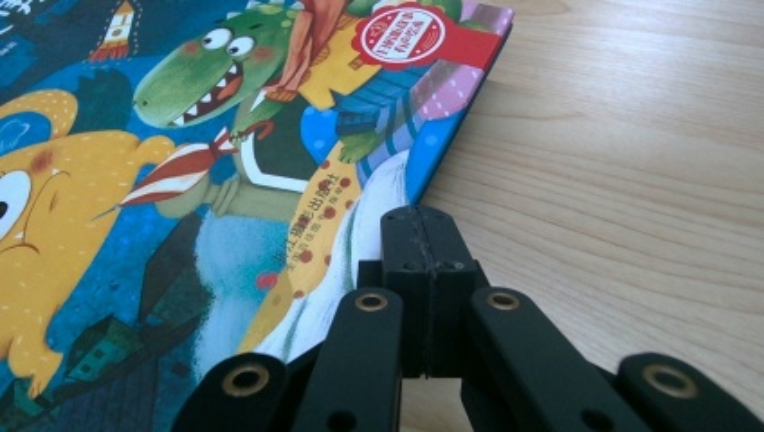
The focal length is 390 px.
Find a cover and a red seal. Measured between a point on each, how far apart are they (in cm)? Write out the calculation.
Cover: at (224, 126), depth ≈ 11.5 cm
Red seal: at (406, 36), depth ≈ 13.4 cm
Offset across the image ≈ 6.5 cm
Depth offset = 13.4 - 11.5 = 1.9 cm
Total distance = √(offset across the image² + depth offset²) = √(6.5² + 1.9²) = 6.8 cm
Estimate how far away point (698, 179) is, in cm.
13.2
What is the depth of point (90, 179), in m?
0.113
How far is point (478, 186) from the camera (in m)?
0.143
